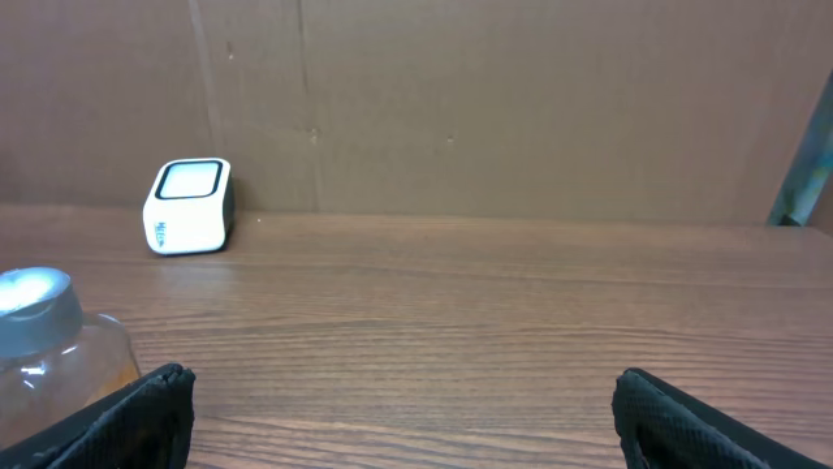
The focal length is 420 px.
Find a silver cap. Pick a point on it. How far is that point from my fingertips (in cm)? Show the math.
Where the fingertips would meet: pixel (411, 388), depth ≈ 9.5 cm
Silver cap: pixel (42, 318), depth ≈ 16.5 cm
Forward = object depth - fingertip depth = 16.5 - 9.5 = 7.0 cm
Right of the fingertips ≈ -14.6 cm
Down from the fingertips ≈ -0.1 cm
Distance = √(forward² + right² + down²) = √(7.0² + (-14.6)² + (-0.1)²) = 16.2 cm
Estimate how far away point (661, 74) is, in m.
0.536
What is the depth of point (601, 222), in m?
0.620
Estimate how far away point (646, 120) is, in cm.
56.2
